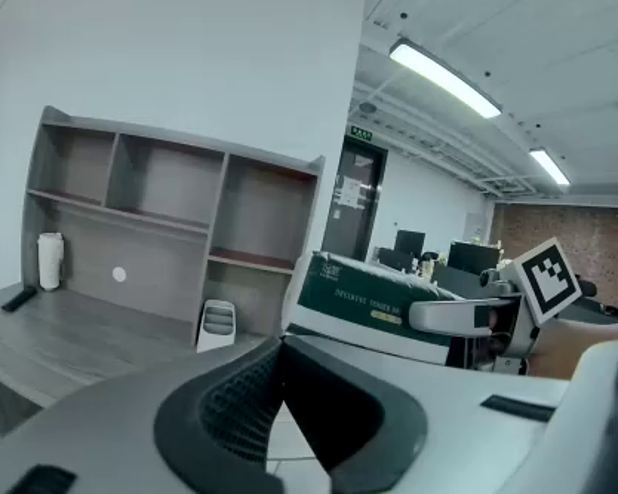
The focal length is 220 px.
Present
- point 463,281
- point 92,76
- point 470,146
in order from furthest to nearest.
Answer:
point 470,146, point 463,281, point 92,76

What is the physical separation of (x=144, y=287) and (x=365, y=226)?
3423mm

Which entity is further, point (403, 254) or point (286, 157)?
point (403, 254)

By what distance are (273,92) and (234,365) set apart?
800mm

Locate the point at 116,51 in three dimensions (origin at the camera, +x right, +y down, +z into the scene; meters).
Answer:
(-0.665, -0.704, 0.445)

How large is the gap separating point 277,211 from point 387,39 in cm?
208.0

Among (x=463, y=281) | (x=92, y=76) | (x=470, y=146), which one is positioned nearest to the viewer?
(x=92, y=76)

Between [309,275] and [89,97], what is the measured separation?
3.141 feet

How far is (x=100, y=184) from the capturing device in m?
0.525

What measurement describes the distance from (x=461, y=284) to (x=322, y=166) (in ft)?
7.372

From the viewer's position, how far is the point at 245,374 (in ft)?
0.255

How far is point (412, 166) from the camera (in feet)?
12.086

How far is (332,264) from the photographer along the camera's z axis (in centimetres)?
19.4

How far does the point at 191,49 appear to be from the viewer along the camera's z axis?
1.749 feet

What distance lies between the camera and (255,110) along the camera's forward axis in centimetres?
63.7

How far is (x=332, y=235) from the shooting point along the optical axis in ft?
11.588

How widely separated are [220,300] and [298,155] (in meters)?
0.552

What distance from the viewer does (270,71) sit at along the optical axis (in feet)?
2.053

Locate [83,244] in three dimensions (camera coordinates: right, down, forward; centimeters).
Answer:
(-75.6, 0.3, 53.4)

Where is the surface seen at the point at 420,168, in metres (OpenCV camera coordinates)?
(2.017, -1.368, 3.734)

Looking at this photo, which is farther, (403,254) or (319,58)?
(403,254)

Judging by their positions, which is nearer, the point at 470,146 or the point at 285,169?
the point at 285,169

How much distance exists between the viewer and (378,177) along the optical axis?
357.7 centimetres
